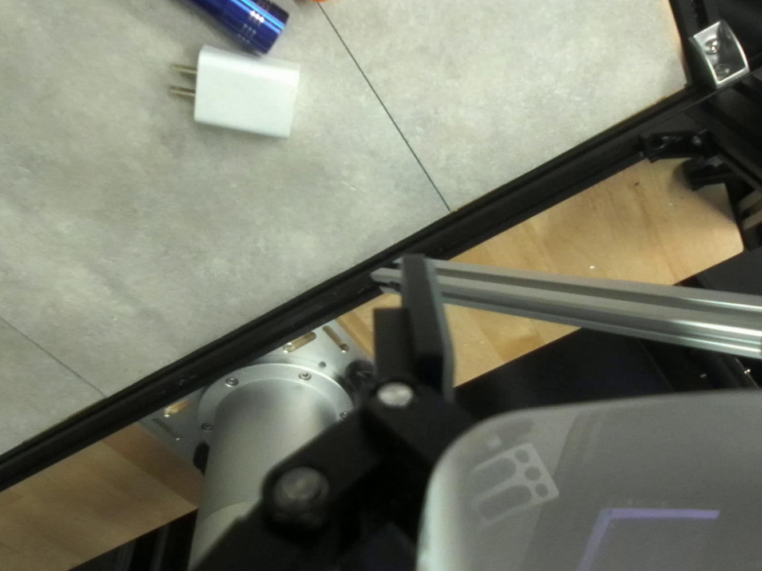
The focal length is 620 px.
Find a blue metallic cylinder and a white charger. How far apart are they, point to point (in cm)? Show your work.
Blue metallic cylinder: at (254, 18), depth ~ 30.9 cm
White charger: at (246, 84), depth ~ 32.2 cm
Offset in the image plane ~ 3.0 cm
Depth offset = 32.2 - 30.9 = 1.3 cm
Distance = sqrt(offset in the image plane**2 + depth offset**2) = sqrt(3.0**2 + 1.3**2) = 3.3 cm
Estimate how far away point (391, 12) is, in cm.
33.1
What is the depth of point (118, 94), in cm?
34.6
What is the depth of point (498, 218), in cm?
39.1
